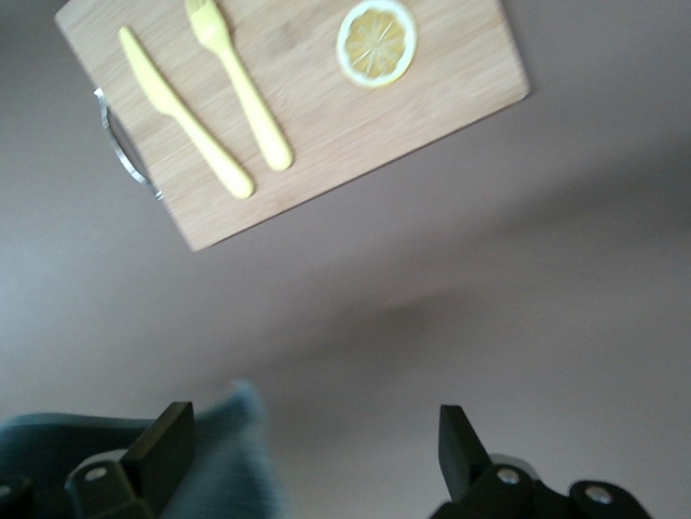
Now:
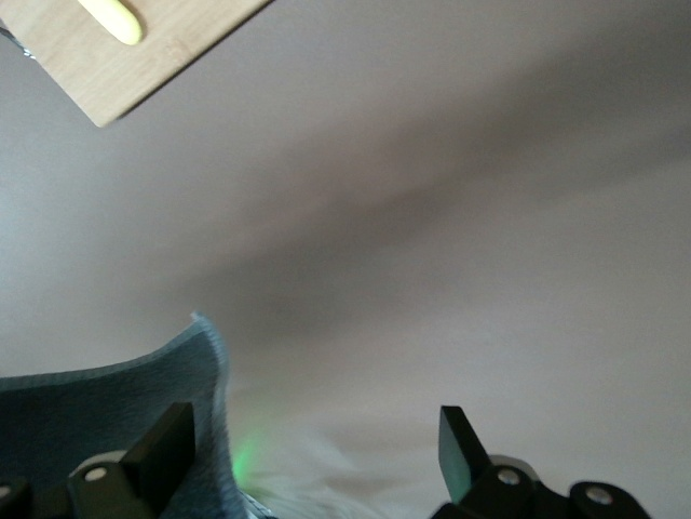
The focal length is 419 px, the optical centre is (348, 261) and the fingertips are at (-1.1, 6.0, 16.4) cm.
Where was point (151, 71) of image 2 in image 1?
[250, 217]
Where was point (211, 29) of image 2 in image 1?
[304, 194]
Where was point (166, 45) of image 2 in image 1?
[268, 201]
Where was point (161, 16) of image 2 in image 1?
[270, 182]
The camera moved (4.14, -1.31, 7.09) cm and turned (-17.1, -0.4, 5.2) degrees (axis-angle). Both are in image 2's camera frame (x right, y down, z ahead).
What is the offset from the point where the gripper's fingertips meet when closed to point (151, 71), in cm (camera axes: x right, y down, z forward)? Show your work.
Match in image 1: (250, 217)
Lens distortion: small
With the camera's turn undone = (250, 217) rotated by (17.1, 0.4, -5.2) degrees = (236, 93)
Parallax in x = 236 - 151 = 85 px
Pixels from centre = 236 - 348 = -112 px
Depth = (focal length · move right - pixels from centre · move ahead) / parallax = (419 · 4.14 - (-112) · 7.09) / 85 = (1734.66 - (-794.08)) / 85 = 2528.74 / 85 = 29.7 cm
Right of the camera = (x - centre x) · depth / focal length = (151 - 348) · 29.7 / 419 = -14.0 cm
Down from the camera = (y - centre y) · depth / focal length = (71 - 261) · 29.7 / 419 = -13.5 cm
From the fingertips = (right, down, depth) - fingertips = (-14.0, -13.5, 29.7) - (-1.1, 6.0, 16.4) = (-12.9, -19.5, 13.3) cm
Between the fingers? no
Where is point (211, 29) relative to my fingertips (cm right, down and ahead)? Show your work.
Match in image 1: (304, 194)
Lens distortion: small
With the camera's turn undone = (304, 194) rotated by (17.1, 0.4, -5.2) degrees = (290, 60)
Parallax in x = 290 - 211 = 79 px
Pixels from centre = 290 - 348 = -58 px
Depth = (focal length · move right - pixels from centre · move ahead) / parallax = (419 · 4.14 - (-58) · 7.09) / 79 = (1734.66 - (-411.22)) / 79 = 2145.88 / 79 = 27.2 cm
Right of the camera ≈ -9.0 cm
Down from the camera ≈ -15.2 cm
From the fingertips = (right, down, depth) - fingertips = (-9.0, -15.2, 27.2) - (-1.1, 6.0, 16.4) = (-7.9, -21.2, 10.8) cm
Between the fingers? no
